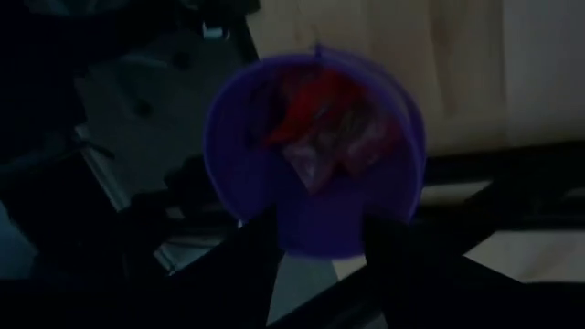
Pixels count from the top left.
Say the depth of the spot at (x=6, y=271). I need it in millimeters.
1472 millimeters
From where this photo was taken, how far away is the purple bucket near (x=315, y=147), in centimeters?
26.1 centimeters
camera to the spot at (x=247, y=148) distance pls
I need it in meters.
0.247 meters
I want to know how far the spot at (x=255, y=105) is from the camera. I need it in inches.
9.3 inches
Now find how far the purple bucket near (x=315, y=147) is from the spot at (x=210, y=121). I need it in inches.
3.9 inches
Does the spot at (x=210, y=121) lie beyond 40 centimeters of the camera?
no
